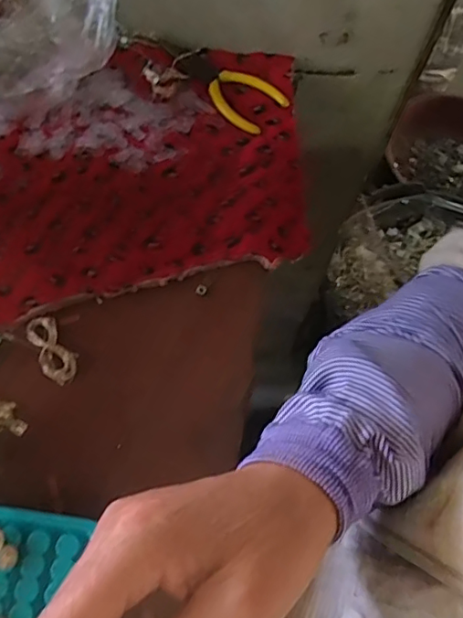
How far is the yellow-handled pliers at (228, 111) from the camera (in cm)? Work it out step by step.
Edges: (180, 60), (262, 131)
Physical size parallel to the image plane ≈ 9.3 cm
Size in pixels = √((262 − 180)² + (131 − 60)²) = 108 px
Focal length ≈ 550 px
Distance from the camera = focal length × physical size ÷ size in pixels = 550 × 9.3 ÷ 108 = 47.4 cm
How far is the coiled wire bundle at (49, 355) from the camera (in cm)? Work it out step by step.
Edges: (31, 319), (70, 382)
Physical size parallel to the image plane ≈ 4.9 cm
Size in pixels = √((70 − 31)² + (382 − 319)²) = 74 px
Distance from the camera = focal length × physical size ÷ size in pixels = 550 × 4.9 ÷ 74 = 36.4 cm
